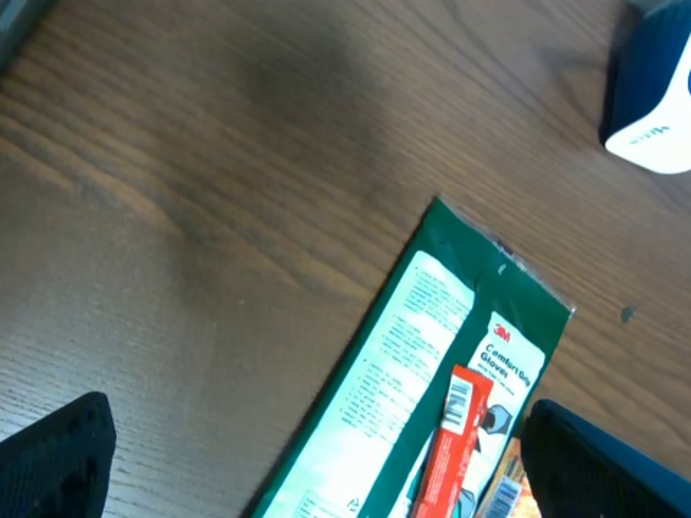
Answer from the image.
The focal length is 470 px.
viewer distance to point column 547, row 266 = 0.366 meters
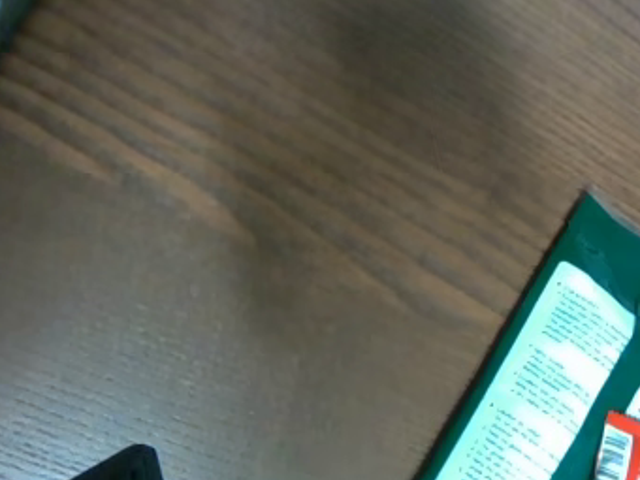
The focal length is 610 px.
viewer distance to point column 290, row 394 = 0.270 meters
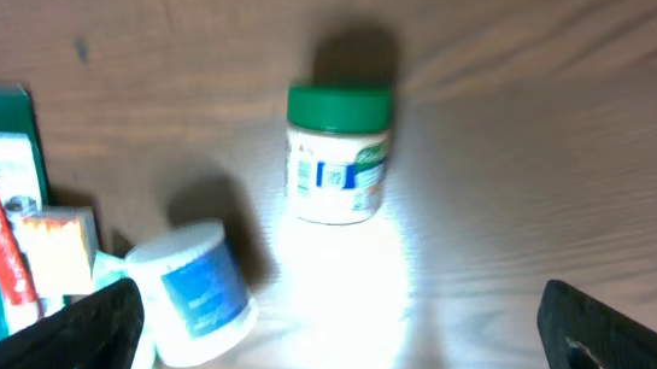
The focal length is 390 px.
viewer distance to point column 330, row 46 = 0.271 meters
